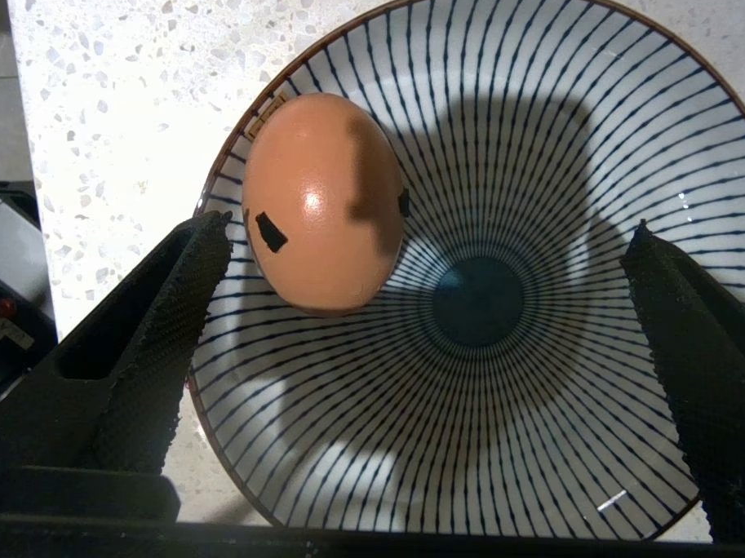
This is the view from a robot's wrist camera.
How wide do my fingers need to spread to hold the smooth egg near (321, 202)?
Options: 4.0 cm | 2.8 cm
4.0 cm
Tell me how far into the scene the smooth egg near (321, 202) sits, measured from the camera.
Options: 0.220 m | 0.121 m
0.121 m
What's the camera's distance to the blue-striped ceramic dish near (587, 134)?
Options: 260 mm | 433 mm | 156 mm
156 mm
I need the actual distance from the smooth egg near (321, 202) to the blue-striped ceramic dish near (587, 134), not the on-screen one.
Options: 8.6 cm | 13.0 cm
8.6 cm
